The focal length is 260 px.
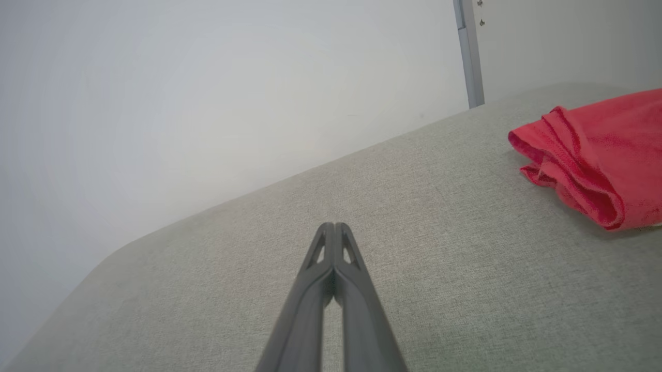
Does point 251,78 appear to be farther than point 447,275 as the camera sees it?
Yes

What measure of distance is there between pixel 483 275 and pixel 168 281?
1.258 feet

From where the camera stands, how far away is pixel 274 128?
0.608 meters

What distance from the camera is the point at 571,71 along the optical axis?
1.773ft

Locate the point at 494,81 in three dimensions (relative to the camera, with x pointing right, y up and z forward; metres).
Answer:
(0.369, 0.230, 0.559)

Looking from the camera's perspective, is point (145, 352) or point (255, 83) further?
point (255, 83)

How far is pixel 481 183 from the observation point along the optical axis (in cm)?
25.0

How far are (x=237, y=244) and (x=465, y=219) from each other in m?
0.279

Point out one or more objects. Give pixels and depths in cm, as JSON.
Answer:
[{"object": "bunched red garment", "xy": [595, 155], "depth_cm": 17.8}]

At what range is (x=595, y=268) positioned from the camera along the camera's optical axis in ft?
0.505

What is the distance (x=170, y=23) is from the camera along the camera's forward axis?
48.9 centimetres

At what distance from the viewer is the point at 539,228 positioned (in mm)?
189

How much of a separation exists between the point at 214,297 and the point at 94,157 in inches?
22.62

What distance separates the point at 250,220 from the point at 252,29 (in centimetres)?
38.6

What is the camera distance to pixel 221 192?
0.691m

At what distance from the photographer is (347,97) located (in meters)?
0.574

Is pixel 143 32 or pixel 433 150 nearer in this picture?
pixel 433 150

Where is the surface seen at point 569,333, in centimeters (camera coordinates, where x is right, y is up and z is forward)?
(13.8, -8.6, 13.8)
